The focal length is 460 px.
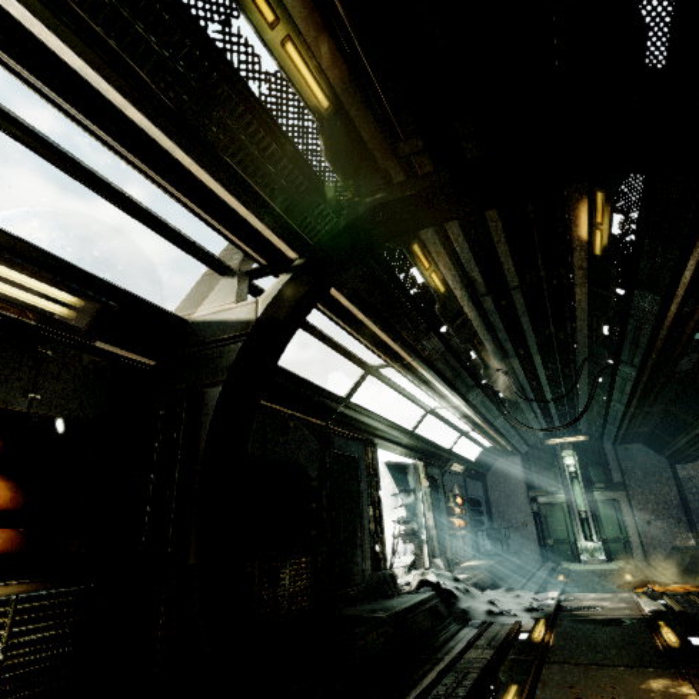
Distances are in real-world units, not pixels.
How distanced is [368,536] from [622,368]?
6.12m

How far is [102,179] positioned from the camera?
3.43m

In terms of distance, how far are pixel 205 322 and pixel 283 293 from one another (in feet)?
3.11

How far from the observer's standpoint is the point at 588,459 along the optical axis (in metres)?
18.7

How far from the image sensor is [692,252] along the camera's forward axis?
4749mm

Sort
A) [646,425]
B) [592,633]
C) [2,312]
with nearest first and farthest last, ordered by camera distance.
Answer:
[2,312], [592,633], [646,425]

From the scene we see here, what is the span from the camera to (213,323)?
15.2 feet

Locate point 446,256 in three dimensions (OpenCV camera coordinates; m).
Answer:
(1.27, -1.23, 5.85)

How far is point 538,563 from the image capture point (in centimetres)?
1844

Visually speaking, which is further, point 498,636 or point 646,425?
point 646,425

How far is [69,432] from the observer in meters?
4.15

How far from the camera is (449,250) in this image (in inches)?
241

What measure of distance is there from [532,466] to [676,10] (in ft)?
62.7

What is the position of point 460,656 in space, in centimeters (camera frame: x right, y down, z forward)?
(142, 386, 613)

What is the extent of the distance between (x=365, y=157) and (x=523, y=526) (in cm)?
1868

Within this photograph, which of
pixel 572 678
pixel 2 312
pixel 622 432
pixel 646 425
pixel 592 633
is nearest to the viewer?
pixel 2 312

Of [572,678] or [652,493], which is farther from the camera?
[652,493]

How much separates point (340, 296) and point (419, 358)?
2.63 meters

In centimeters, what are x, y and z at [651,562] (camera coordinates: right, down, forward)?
(1062, 740, 1656)

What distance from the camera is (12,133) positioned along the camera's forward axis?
2952 mm

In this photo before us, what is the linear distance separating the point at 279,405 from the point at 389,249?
2842 millimetres

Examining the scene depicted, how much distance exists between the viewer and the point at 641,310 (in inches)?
260

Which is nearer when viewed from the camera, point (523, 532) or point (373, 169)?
point (373, 169)
